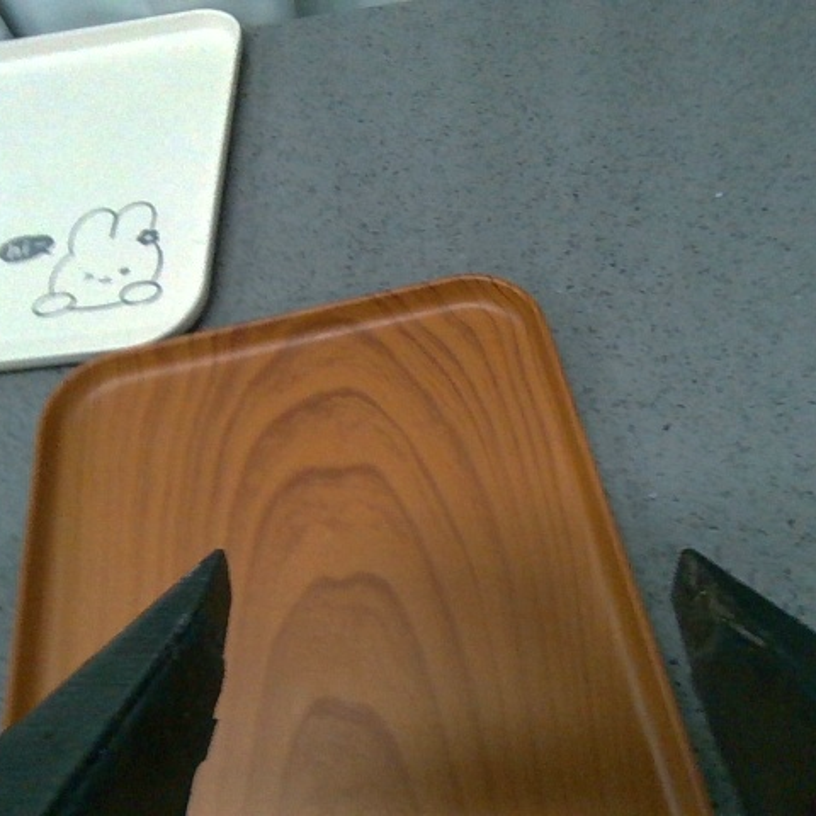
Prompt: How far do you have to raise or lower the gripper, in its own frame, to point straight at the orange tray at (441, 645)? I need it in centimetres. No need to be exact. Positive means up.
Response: -11

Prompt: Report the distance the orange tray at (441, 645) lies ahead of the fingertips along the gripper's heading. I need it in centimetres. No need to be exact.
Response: 8

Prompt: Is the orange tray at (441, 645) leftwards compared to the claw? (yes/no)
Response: No.

